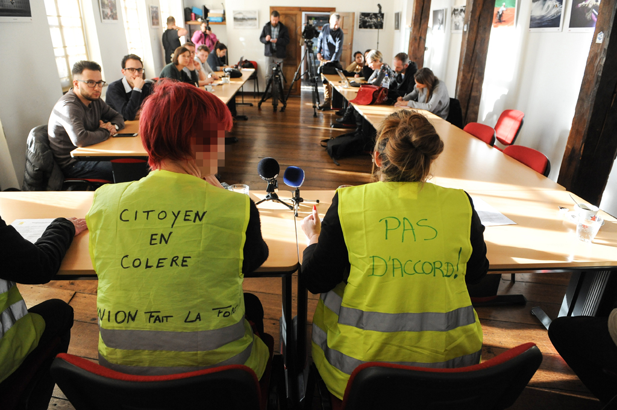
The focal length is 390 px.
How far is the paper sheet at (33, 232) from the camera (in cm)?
160.1
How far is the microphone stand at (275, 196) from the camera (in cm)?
197.7
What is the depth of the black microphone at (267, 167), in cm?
176.7
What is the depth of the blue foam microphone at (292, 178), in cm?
179.0
